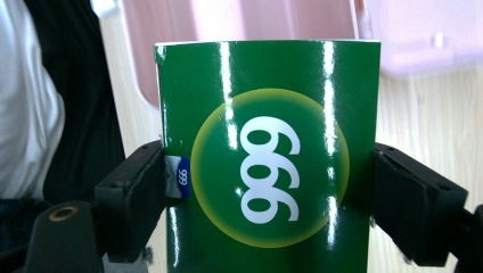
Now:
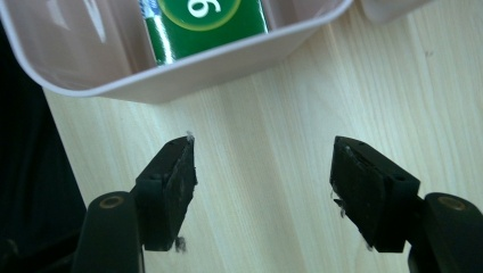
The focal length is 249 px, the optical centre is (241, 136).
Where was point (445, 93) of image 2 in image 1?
[429, 136]
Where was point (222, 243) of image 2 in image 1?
hidden
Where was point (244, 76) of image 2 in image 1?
hidden
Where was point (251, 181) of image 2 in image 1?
hidden
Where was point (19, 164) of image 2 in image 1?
[78, 134]
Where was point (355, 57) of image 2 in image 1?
hidden
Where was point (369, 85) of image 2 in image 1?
hidden
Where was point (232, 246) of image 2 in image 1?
hidden
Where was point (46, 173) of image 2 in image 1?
[96, 144]
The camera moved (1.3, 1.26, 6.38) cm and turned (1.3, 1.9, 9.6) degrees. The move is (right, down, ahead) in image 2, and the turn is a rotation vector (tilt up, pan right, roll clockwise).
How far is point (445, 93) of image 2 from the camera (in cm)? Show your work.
Match in image 1: (429, 136)
Lens distortion: small
With the camera's turn undone = (429, 136) rotated by (-1.3, -1.9, -9.6) degrees = (414, 112)
Shift in x = 414 - 445 = -31 px
Pixels from centre = 414 - 241 = 173 px
Depth = (focal length × move right - pixels from centre × move ahead) / shift = (249 × 1.3 - 173 × 6.38) / (-31) = (323.7 - 1103.74) / (-31) = -780.04 / (-31) = 25.2 cm
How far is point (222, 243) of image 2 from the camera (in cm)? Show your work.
Match in image 1: hidden, so can't triangulate
Depth by eye ≈ 24.9 cm
